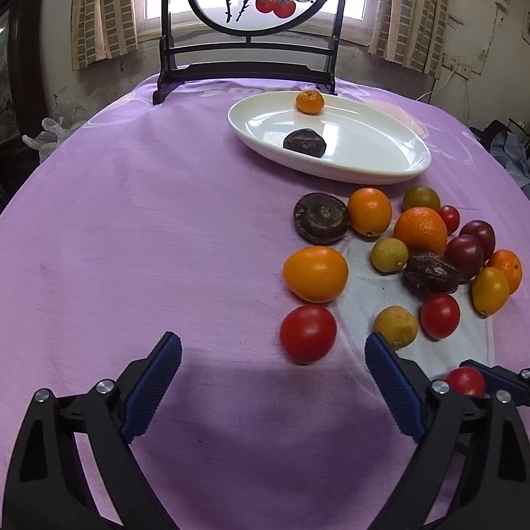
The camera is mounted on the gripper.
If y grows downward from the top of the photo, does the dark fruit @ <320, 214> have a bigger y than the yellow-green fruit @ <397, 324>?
No.
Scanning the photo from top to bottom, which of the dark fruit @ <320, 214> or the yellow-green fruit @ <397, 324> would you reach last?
The yellow-green fruit.
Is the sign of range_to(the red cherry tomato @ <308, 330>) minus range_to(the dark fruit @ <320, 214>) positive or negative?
Negative.
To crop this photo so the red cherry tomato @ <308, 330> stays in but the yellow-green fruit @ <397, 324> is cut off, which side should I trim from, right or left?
Right.
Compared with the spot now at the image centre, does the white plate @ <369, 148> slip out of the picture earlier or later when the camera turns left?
Earlier.
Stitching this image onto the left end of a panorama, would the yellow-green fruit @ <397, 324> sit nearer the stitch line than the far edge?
Yes.
